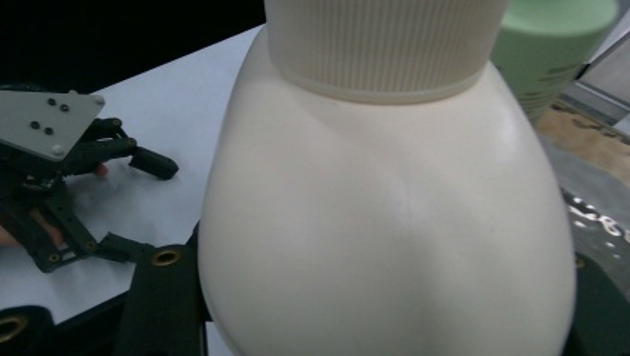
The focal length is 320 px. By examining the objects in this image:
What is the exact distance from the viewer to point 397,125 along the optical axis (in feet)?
0.209

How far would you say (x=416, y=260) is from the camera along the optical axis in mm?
56

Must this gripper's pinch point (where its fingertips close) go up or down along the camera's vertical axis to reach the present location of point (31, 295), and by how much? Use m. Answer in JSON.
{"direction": "down", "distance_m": 0.088}

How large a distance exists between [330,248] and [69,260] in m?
0.249

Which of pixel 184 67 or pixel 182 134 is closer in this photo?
pixel 182 134

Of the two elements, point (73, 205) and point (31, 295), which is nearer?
point (31, 295)

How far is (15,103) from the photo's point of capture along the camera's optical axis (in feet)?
0.632

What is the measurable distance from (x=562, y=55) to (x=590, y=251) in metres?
0.211

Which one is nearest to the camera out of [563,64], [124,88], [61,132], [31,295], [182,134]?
[563,64]

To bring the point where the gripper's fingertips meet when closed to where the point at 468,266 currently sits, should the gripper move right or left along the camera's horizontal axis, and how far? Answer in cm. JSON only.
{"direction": "right", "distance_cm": 1.8}

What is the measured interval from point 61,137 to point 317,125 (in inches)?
8.31

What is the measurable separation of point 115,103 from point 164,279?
1.307 ft

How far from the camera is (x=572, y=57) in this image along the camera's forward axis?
147mm

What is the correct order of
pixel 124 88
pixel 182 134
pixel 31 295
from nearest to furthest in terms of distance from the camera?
1. pixel 31 295
2. pixel 182 134
3. pixel 124 88

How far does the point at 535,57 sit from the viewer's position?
145mm

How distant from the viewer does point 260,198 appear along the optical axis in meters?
0.063

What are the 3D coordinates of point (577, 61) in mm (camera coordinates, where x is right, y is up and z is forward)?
(125, 55, 152)

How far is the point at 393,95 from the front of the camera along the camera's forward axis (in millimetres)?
65

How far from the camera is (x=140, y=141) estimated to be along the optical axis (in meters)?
0.355

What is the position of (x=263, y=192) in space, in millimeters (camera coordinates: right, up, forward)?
(-10, -3, 64)

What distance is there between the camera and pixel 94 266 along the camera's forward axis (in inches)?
10.63

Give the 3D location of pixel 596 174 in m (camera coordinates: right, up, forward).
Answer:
(0.244, 0.003, 0.277)

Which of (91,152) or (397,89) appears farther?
(91,152)

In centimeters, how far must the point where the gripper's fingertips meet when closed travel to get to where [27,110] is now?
20.7

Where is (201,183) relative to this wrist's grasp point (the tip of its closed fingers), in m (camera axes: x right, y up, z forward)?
(-0.121, 0.001, 0.208)

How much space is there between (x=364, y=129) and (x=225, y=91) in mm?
374

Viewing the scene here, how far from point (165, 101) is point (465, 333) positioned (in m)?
0.415
